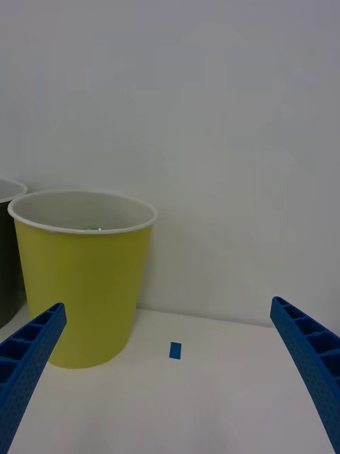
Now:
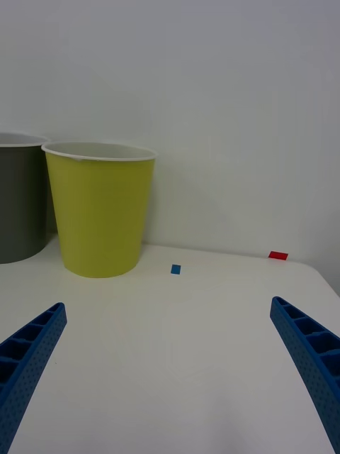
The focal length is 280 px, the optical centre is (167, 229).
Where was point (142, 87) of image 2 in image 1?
[140, 130]
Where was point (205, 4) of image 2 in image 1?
[218, 39]
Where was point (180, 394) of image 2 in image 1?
out of view
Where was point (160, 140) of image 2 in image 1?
[160, 191]
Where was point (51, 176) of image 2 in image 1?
[20, 245]
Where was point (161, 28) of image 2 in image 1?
[165, 64]
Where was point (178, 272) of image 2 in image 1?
[177, 356]
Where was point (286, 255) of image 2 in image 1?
hidden
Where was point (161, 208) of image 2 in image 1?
[159, 268]
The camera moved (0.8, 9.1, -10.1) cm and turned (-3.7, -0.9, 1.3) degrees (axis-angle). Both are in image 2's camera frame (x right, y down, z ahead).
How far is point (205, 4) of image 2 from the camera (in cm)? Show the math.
Same point in image 1: (218, 39)
Lens distortion: too large to triangulate
Depth ≈ 49.9 cm
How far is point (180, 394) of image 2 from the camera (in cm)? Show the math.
Same point in image 1: out of view, so can't triangulate
Depth ≈ 32.7 cm
